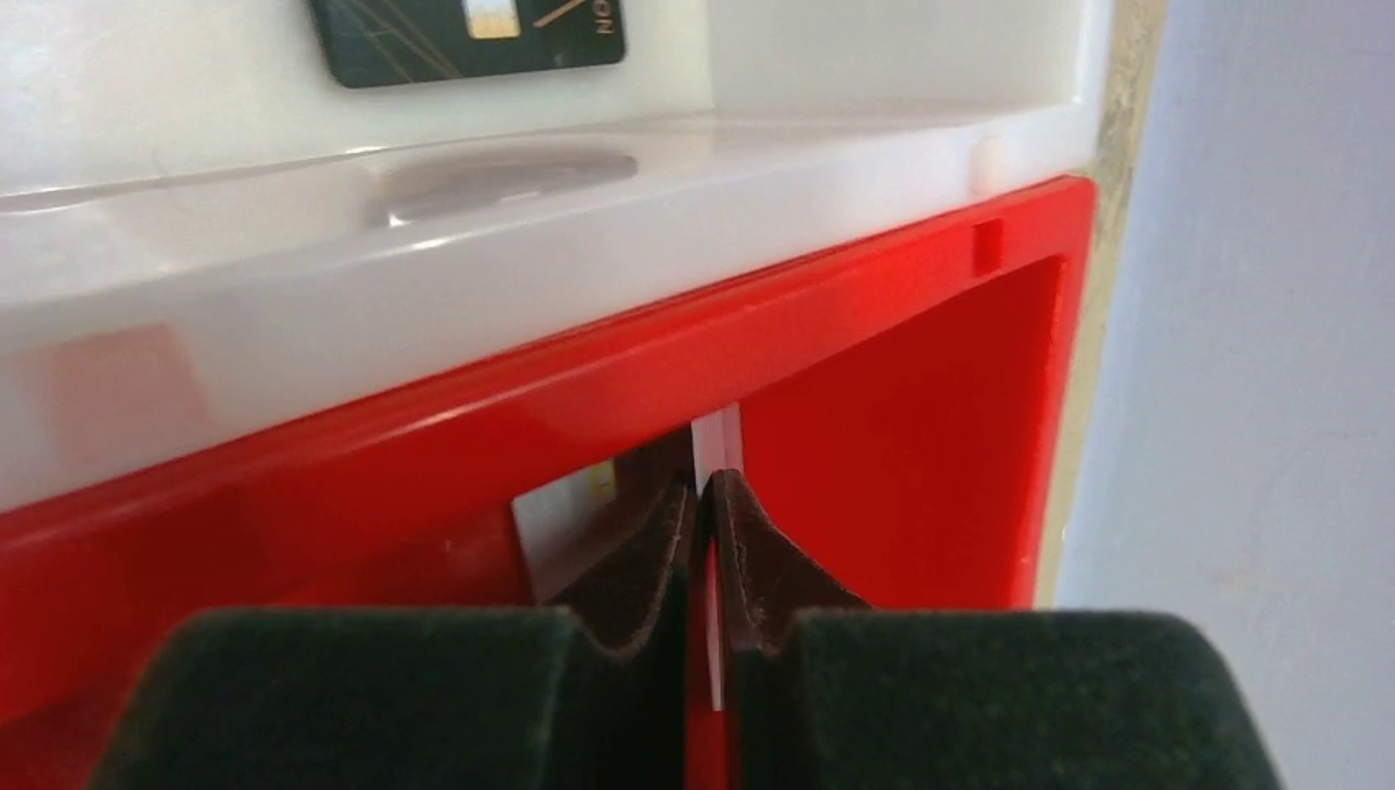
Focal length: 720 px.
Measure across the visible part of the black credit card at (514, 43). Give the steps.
Actual size: about 5.2 cm
Endpoints: (323, 43), (624, 43)
Size in pixels = 624 - 323 = 301 px
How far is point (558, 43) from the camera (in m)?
0.124
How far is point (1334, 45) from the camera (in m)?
0.292
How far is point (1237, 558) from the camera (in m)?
0.361
